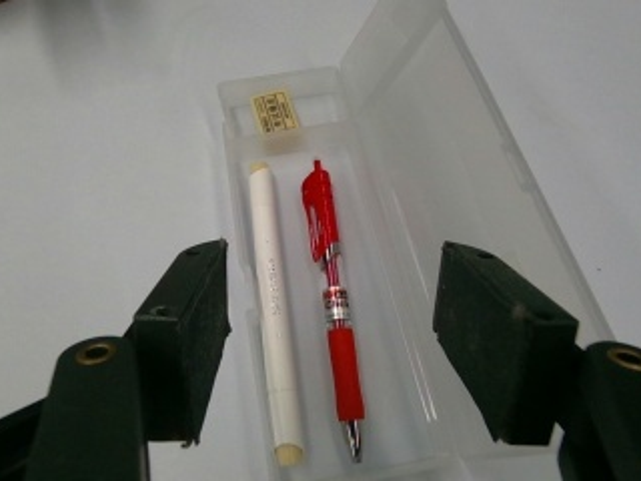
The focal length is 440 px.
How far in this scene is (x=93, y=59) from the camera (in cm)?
28.0

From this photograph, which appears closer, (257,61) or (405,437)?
(405,437)

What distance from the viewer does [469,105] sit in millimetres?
171

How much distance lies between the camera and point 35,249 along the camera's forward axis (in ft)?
0.720

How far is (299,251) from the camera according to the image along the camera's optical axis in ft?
0.735

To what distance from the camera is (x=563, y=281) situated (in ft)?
0.532

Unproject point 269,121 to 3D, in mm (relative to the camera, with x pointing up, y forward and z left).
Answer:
(67, 243, 29)

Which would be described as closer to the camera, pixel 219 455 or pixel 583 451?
pixel 583 451

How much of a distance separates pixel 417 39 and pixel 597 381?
0.549ft

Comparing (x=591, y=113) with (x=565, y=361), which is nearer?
(x=565, y=361)

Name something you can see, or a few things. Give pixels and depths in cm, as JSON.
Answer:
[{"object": "red pen", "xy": [333, 309], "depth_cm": 19.9}, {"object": "white pen", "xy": [273, 301], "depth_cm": 20.5}, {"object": "small yellowish eraser", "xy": [271, 109], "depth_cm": 24.7}]

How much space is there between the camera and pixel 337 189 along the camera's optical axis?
24.1cm

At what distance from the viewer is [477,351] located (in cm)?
8.6

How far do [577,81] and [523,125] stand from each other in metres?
0.054

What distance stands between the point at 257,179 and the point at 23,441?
7.06 inches

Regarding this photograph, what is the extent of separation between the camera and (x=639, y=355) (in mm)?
70

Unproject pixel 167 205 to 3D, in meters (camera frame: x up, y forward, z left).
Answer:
(0.019, 0.233, 0.084)

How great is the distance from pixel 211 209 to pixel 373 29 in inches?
4.99
